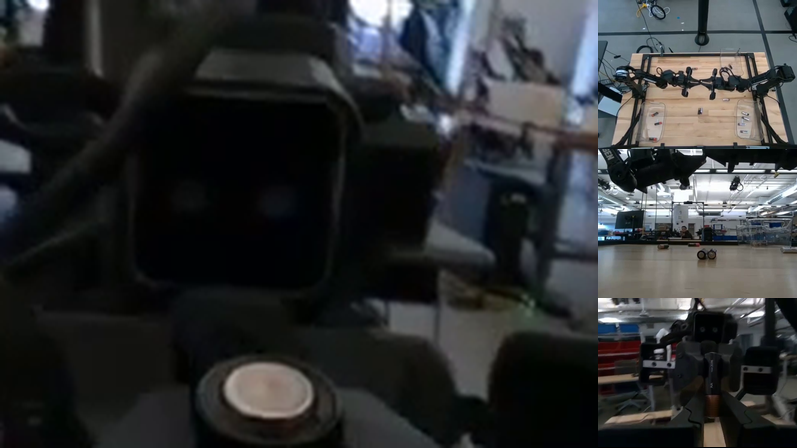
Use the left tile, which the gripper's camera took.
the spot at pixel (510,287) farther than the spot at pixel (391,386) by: 191.3 inches
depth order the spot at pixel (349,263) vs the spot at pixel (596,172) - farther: the spot at pixel (596,172)
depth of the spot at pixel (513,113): 199.8 inches
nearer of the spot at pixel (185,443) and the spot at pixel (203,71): the spot at pixel (185,443)
